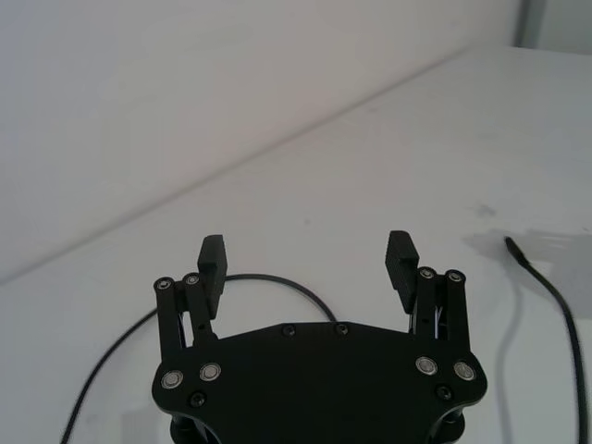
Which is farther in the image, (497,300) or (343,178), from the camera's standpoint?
(343,178)

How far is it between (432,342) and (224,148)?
1.477ft

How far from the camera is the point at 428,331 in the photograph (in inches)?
4.96

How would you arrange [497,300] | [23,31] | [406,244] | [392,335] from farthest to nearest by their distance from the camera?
[23,31] → [497,300] → [406,244] → [392,335]

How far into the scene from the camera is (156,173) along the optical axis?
470 millimetres

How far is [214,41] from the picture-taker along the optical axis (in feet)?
1.406

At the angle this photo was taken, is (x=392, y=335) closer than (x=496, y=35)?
Yes

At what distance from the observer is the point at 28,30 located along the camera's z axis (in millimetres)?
326

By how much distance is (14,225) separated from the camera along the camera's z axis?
15.79 inches

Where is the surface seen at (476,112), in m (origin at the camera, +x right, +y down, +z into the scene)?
(0.263, -0.166, 0.529)

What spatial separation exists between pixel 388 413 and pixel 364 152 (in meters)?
0.441

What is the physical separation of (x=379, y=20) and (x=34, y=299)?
1.960 ft

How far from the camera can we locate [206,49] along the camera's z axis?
42.8 cm

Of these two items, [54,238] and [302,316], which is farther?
[54,238]

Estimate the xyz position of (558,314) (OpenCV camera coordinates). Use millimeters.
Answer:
(198, 67, 273)

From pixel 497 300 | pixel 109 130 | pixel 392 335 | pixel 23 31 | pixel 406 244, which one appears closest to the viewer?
pixel 392 335

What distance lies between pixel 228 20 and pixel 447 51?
1.524 feet

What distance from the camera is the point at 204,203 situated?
0.472 meters

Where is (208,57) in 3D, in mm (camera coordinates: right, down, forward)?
(-105, -202, 435)

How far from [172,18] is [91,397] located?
1.233ft

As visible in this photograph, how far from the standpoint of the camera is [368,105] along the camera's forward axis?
607 millimetres

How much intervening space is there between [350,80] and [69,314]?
504mm

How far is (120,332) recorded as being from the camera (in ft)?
1.098
